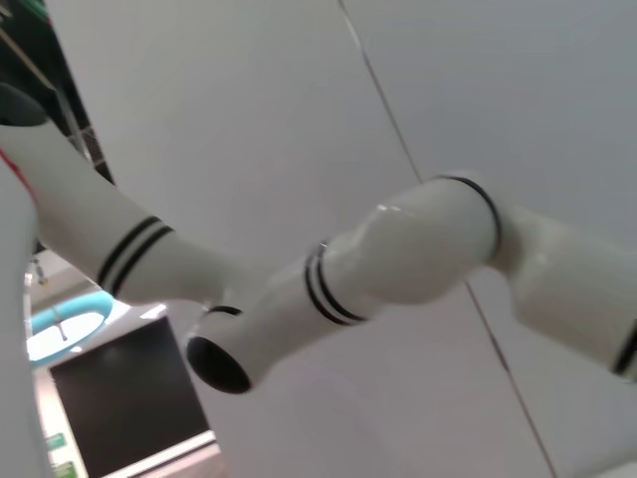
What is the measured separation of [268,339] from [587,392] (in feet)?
1.572

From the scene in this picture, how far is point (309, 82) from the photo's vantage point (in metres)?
0.794

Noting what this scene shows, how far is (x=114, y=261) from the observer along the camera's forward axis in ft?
1.597

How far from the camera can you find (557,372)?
2.469ft

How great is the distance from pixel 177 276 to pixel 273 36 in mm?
426

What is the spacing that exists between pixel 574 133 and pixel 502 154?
91 mm

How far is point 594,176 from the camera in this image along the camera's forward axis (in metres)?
0.755

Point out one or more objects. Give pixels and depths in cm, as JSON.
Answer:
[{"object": "wall", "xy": [250, 119], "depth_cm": 80.3}]

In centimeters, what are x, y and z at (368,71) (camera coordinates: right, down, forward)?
(5.6, -22.0, 78.5)

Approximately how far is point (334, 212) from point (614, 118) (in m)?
0.366

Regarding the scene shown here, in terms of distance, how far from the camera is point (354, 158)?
0.786 meters

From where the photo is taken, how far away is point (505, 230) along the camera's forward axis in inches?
15.83

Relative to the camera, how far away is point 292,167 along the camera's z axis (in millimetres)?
795

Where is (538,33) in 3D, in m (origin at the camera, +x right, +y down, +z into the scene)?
(0.267, -0.259, 0.761)

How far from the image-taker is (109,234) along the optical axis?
19.22 inches
